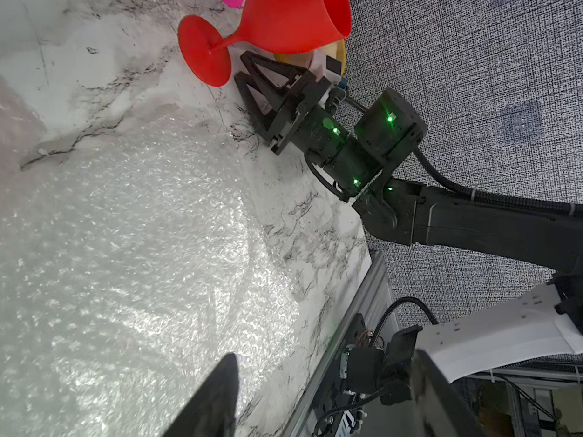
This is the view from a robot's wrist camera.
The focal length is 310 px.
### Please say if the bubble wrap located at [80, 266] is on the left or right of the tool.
left

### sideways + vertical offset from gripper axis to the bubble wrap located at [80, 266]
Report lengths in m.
0.166 left / 0.055 down

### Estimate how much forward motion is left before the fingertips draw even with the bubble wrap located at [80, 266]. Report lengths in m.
0.109

